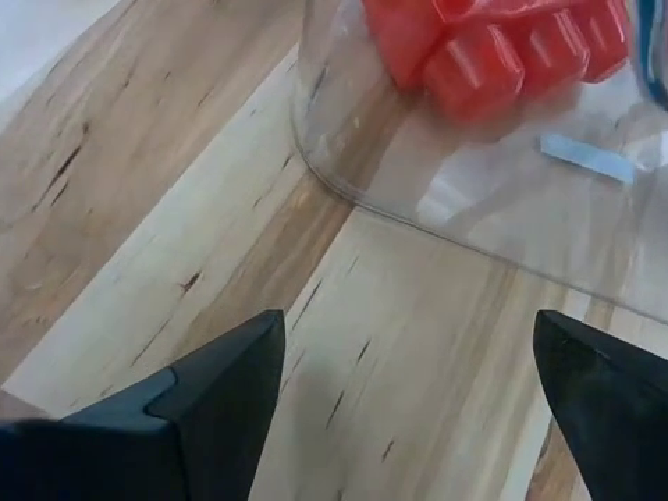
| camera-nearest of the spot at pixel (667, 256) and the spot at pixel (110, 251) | spot at pixel (110, 251) |
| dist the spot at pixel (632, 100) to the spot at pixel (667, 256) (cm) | 6.9 |
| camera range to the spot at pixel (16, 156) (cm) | 11.4 |
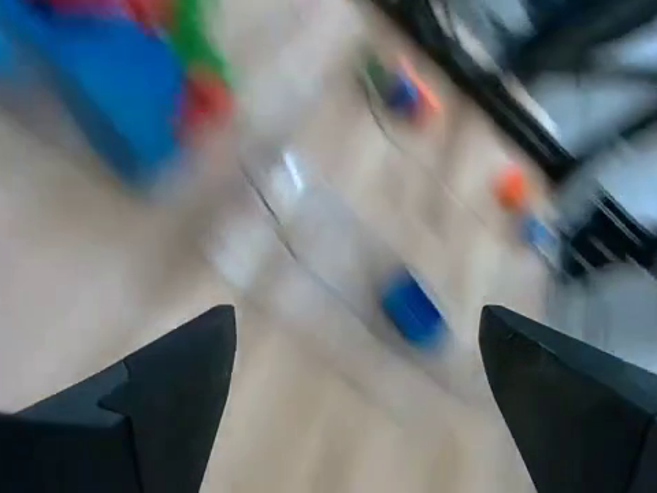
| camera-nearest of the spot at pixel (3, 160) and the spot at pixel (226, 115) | spot at pixel (3, 160) |
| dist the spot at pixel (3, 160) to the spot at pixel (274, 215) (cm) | 19.0 |
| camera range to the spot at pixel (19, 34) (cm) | 27.0 |
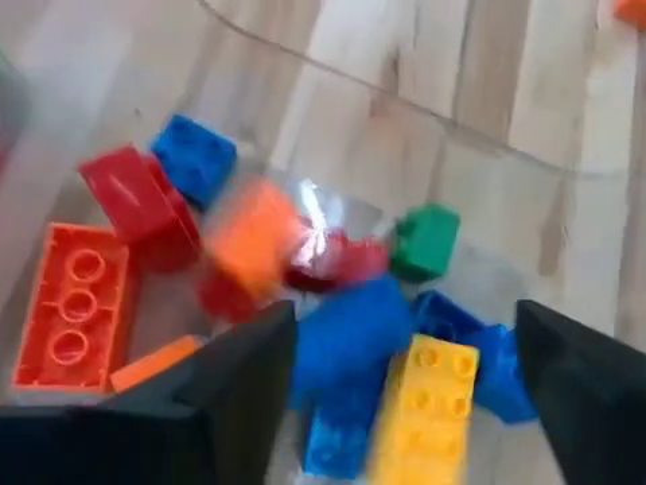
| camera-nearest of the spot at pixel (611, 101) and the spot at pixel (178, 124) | spot at pixel (178, 124) |
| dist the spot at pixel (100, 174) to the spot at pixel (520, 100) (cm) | 24.1 |
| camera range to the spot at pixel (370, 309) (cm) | 16.8 |
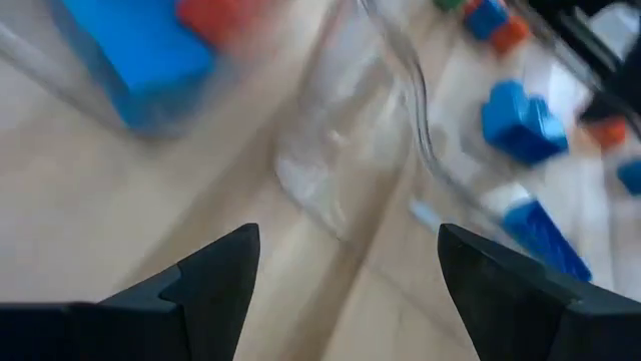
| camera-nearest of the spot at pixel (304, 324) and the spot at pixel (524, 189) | spot at pixel (304, 324) |
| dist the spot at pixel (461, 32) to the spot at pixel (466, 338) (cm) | 29.6 |
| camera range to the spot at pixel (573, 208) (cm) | 29.7 |
